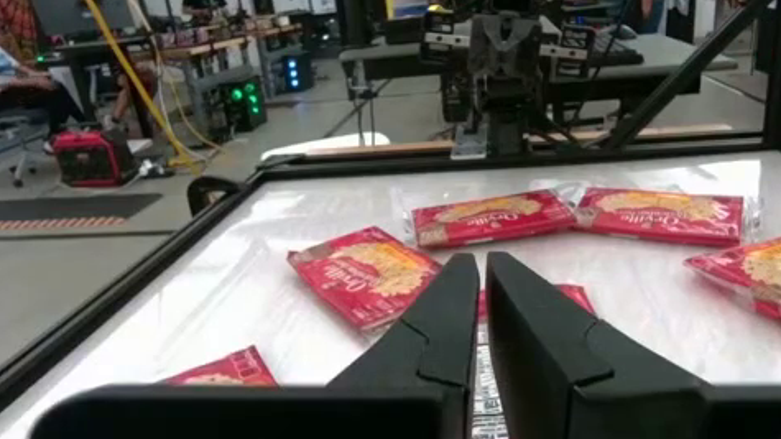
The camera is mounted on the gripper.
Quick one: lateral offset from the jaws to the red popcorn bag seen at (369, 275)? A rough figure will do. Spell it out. Left seven centimetres
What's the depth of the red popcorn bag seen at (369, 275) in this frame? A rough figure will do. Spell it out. Forty-seven centimetres
